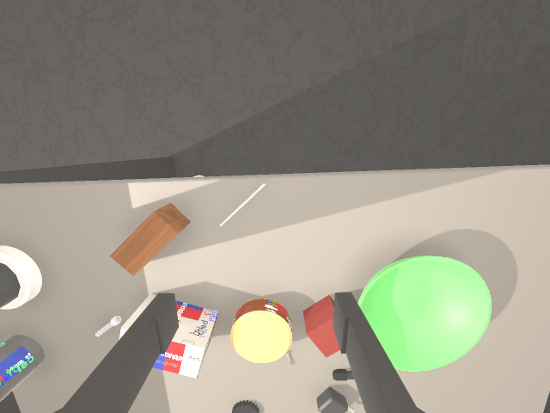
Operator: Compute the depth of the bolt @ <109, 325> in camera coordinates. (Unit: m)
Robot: Seen from the camera, the bolt @ <109, 325> lies at a depth of 0.351m.
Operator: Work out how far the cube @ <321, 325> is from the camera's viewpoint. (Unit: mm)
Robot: The camera sees the cube @ <321, 325> at a depth of 303mm.
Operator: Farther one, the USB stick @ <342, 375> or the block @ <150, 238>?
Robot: Of the pair the USB stick @ <342, 375> and the block @ <150, 238>, the one farther out is the USB stick.
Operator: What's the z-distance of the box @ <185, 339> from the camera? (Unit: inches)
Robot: The camera is separated from the box @ <185, 339> by 11.5in.
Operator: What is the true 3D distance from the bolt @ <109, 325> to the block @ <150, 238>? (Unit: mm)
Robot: The real-world distance between the bolt @ <109, 325> and the block @ <150, 238> is approximately 182mm.
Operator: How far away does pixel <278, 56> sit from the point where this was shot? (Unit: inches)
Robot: In this image, the depth of pixel <278, 56> is roughly 40.6in.
